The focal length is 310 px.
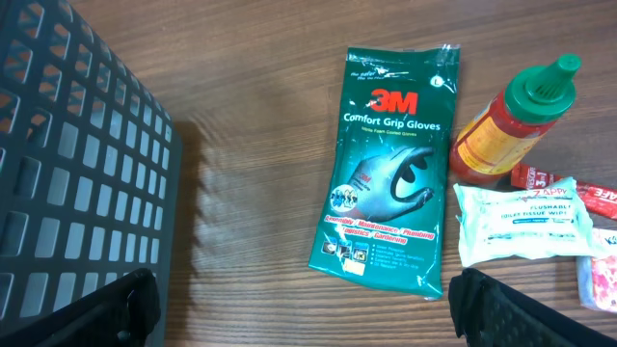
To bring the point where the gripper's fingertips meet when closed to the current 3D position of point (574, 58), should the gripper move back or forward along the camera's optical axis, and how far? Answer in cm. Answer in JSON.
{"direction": "forward", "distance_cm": 9.3}

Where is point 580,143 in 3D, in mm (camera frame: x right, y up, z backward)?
(301, 35, -344)

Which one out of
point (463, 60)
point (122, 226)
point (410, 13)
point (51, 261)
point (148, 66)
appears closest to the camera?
point (51, 261)

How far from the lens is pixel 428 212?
0.34 m

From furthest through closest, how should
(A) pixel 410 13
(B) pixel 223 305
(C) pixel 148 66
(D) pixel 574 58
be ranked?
(C) pixel 148 66 > (A) pixel 410 13 > (B) pixel 223 305 > (D) pixel 574 58

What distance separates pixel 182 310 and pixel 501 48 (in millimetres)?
510

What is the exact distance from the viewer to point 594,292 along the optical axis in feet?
0.92

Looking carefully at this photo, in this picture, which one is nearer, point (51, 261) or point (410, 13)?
point (51, 261)

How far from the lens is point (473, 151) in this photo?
0.956 ft

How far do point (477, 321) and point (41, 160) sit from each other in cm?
27.0

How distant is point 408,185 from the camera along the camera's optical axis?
346 millimetres

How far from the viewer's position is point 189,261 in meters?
0.38

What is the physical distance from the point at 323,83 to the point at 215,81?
162mm

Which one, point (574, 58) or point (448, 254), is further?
point (448, 254)

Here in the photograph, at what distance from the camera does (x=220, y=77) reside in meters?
0.46

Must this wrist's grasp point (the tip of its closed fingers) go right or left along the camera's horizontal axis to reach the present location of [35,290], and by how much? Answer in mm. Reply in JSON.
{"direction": "left", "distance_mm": 180}

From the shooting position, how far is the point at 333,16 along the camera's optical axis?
0.46m

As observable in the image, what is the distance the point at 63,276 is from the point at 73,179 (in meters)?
0.07

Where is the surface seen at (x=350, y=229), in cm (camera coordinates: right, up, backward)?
(4.4, -6.0, -34.0)

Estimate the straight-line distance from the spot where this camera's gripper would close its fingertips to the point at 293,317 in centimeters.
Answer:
27.8

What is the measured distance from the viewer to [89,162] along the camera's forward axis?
0.26 metres

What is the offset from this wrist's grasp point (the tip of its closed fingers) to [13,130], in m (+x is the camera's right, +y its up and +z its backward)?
(-0.187, 0.061, -0.101)

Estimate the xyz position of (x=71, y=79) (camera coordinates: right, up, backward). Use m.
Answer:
(-0.187, 0.075, -0.244)

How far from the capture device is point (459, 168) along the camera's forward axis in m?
0.33

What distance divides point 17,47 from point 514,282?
0.46 metres

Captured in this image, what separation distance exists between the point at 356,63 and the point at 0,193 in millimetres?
366

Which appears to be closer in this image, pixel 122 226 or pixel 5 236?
pixel 5 236
